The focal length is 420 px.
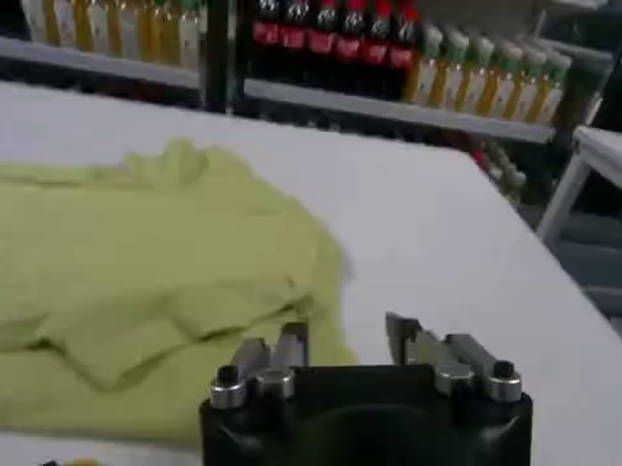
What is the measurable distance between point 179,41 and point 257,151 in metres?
0.691

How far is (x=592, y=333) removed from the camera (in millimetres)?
359

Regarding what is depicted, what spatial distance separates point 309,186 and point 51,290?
297mm

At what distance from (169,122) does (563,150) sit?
3.486 feet

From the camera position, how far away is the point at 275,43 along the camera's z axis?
110.0cm

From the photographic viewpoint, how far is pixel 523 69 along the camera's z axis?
3.642 feet

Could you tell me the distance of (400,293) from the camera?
37.0cm

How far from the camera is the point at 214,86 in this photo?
105.0cm

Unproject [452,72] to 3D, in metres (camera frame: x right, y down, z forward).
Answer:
(0.383, -0.431, 1.109)

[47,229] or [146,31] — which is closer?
[47,229]

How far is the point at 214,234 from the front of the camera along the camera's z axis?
39.6cm

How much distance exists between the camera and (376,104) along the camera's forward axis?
113.9 cm

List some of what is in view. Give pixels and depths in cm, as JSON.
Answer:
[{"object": "shirt", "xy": [96, 255], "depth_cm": 34.8}]

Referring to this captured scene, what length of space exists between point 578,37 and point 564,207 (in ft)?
1.607

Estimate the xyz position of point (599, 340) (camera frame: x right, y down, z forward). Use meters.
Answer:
(0.259, 0.096, 0.353)

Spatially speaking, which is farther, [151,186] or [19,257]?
[151,186]

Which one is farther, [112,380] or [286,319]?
[286,319]

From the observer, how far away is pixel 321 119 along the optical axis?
1.344 m
